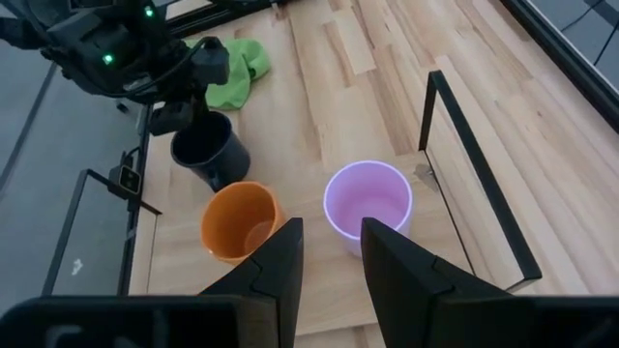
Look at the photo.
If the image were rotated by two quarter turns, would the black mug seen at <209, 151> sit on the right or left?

right

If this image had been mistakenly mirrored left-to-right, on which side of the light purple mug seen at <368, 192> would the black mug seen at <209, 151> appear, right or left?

right

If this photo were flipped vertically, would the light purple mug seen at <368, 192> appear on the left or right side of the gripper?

right

